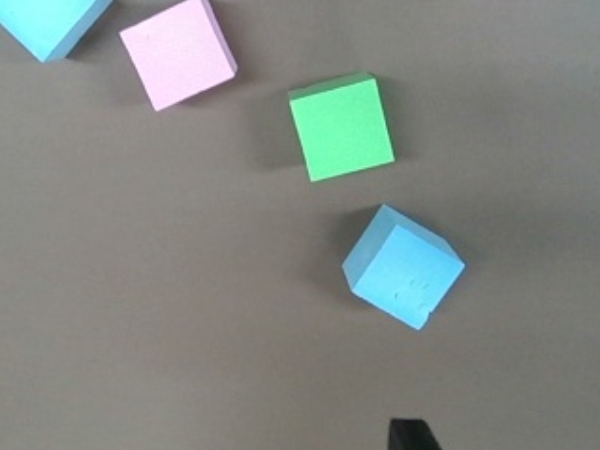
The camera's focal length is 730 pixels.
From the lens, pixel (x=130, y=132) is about 56.5 cm away.
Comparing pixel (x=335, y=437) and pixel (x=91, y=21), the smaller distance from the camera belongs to pixel (x=91, y=21).
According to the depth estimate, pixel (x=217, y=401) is 63.6 cm from the camera.
